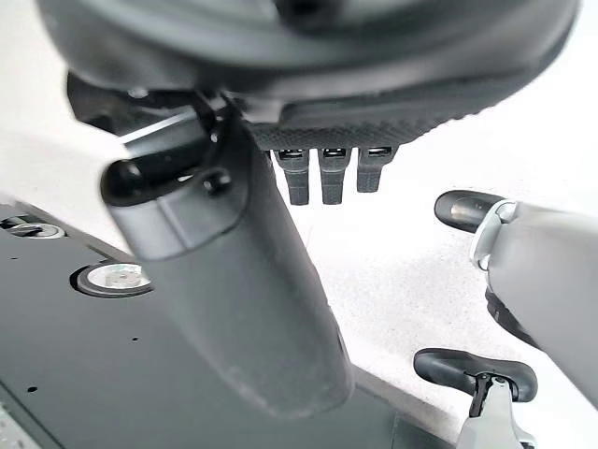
Tell me the distance from the camera to point (181, 33).
Answer: 4.1 cm
Tell me the distance from the camera to point (519, 254).
Answer: 19.9 cm
Tell me the distance from the camera to point (543, 196).
Answer: 44.2 cm
Tell me the distance from the camera to point (260, 355).
Answer: 6.8 cm
